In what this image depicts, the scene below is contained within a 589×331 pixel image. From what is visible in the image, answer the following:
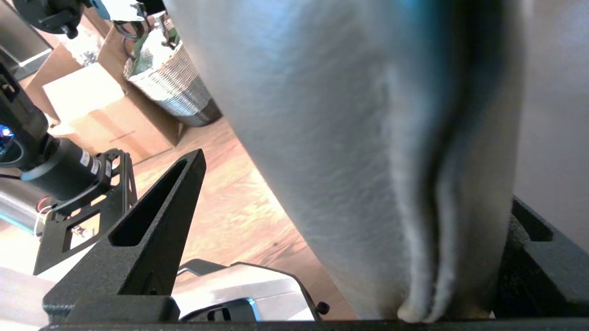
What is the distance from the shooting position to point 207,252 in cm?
97.0

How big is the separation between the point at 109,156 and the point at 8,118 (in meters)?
0.144

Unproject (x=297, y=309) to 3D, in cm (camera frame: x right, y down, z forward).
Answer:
(0.3, 26.1, 53.9)

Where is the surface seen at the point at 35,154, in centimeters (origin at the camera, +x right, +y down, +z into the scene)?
(-35.1, -1.7, 39.1)

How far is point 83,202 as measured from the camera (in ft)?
1.460

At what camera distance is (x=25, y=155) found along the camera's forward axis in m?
0.384

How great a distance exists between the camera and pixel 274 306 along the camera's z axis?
0.547 meters

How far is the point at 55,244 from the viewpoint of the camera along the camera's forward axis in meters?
0.405

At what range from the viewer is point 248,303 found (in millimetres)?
557

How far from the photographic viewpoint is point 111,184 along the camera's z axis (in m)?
0.470

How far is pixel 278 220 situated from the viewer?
0.947 m

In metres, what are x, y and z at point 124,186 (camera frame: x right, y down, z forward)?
(-0.271, 0.031, 0.461)

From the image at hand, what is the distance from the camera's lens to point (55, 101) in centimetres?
102.9

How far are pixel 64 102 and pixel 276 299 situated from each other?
1.040 meters
